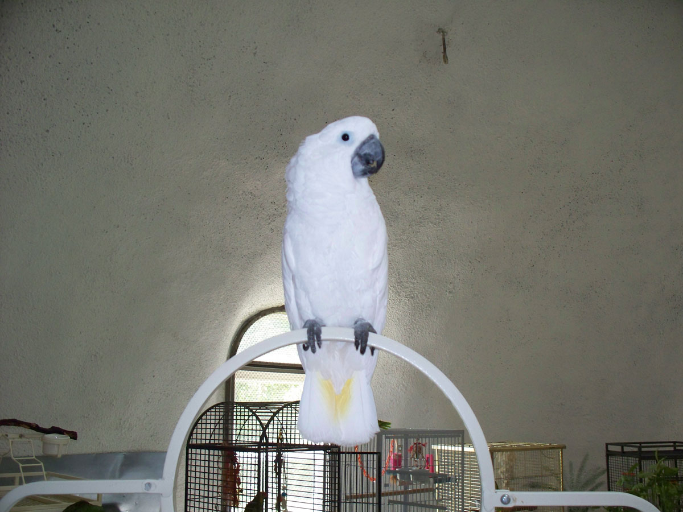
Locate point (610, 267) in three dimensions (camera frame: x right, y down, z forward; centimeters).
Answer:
(228, 10, 462)

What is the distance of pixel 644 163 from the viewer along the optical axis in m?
4.59

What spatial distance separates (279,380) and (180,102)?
2305 mm

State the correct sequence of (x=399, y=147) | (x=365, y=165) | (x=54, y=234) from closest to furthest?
1. (x=365, y=165)
2. (x=54, y=234)
3. (x=399, y=147)

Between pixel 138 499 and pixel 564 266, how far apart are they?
3.76 metres

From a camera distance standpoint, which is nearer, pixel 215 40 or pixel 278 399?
pixel 215 40

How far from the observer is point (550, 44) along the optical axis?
4.29 metres

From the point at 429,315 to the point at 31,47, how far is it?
3.44 meters

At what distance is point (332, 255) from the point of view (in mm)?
1603

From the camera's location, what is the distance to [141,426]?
3875 mm

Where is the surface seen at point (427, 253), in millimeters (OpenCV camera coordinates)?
(721, -21, 4559)

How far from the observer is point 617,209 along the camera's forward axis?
4.61 m

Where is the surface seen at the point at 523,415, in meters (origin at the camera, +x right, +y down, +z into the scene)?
(1.53, 1.34, 4.57)

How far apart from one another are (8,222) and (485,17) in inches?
143

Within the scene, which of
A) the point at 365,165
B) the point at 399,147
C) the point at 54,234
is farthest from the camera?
the point at 399,147

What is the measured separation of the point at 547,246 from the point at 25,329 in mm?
3965

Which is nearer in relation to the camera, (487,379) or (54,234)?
(54,234)

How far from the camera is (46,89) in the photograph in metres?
3.47

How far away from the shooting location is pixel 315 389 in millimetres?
1576

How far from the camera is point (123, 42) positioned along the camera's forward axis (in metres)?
3.62

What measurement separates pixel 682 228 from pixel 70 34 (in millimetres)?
4936

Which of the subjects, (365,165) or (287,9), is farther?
(287,9)

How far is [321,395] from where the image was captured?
1570 mm
